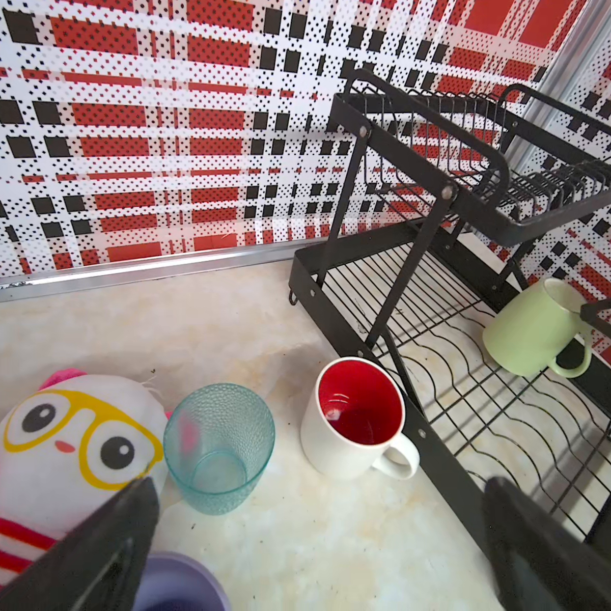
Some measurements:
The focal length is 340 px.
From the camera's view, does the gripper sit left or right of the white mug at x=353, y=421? Left
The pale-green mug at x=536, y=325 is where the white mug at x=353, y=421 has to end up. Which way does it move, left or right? Right
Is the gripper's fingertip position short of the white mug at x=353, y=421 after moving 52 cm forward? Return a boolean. False
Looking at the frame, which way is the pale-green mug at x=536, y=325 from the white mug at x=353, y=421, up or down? Up
